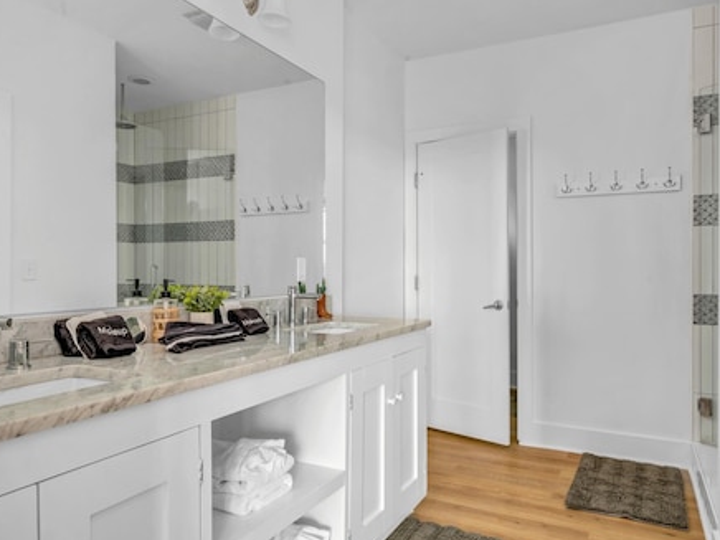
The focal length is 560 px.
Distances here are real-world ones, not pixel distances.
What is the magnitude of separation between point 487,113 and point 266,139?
1823 mm

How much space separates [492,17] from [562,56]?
1.79ft

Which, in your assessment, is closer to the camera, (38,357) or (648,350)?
(38,357)

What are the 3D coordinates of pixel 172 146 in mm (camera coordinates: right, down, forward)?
(-677, -447, 2040)

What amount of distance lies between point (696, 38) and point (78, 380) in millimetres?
3544

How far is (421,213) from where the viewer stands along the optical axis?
12.7ft

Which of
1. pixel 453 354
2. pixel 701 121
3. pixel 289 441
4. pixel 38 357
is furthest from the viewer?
pixel 453 354

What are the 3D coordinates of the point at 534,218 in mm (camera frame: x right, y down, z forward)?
(1136, -332, 3603)

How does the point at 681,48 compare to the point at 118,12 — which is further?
the point at 681,48

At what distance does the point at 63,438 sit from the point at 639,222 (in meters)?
3.25

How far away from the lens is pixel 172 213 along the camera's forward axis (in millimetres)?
2045

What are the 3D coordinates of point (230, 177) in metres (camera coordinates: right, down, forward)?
(-0.54, -0.38, 2.33)

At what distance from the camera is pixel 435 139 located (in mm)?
3887

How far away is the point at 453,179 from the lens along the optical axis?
12.2ft

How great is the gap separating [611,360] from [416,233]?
4.92ft

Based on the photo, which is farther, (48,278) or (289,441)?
(289,441)

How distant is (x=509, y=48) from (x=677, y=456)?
274 cm

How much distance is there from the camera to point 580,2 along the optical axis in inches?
123

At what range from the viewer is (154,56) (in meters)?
1.95

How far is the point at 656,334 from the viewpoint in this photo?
3.27 metres

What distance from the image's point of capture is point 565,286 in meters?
3.52

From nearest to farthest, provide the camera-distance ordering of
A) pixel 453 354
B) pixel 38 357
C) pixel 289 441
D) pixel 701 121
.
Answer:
pixel 38 357, pixel 289 441, pixel 701 121, pixel 453 354

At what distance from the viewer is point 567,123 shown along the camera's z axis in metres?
3.50
